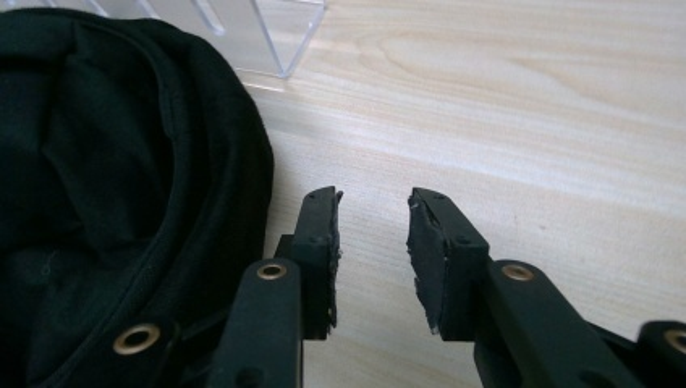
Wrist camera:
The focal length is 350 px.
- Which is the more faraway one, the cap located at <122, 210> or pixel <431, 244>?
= cap located at <122, 210>
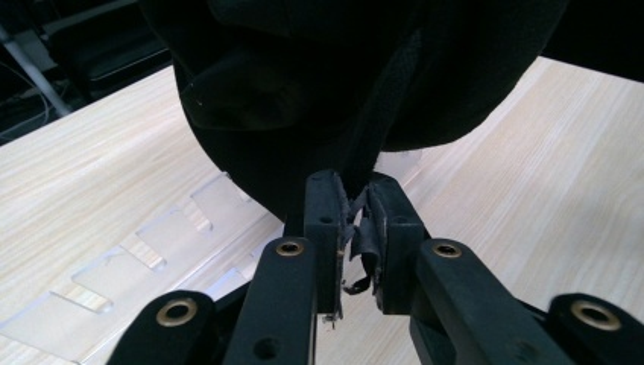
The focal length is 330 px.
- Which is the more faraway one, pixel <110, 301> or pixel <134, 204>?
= pixel <134, 204>
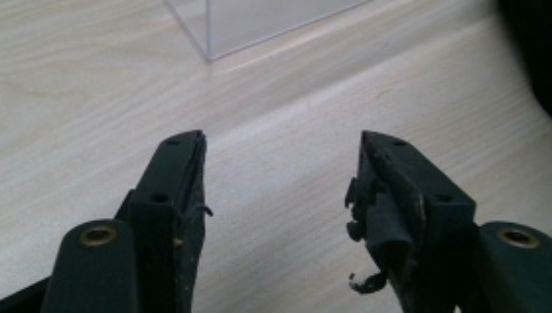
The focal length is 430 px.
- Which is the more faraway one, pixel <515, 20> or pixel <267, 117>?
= pixel <515, 20>
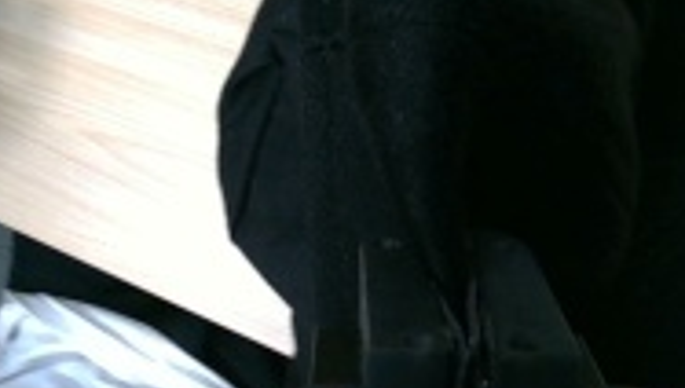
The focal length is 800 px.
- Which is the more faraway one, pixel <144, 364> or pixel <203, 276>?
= pixel <144, 364>
